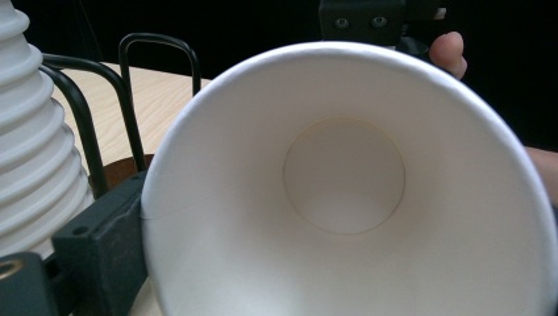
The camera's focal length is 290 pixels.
**Check whether the distance from the camera to the surface at (334,19) is below 6.9 cm.**
nope

**The surface at (17,146) — depth?**
About 10.0 cm.

**Tell me which of the surface at (144,109) and the surface at (150,145) is more distant from the lens.**
The surface at (144,109) sits farther back.

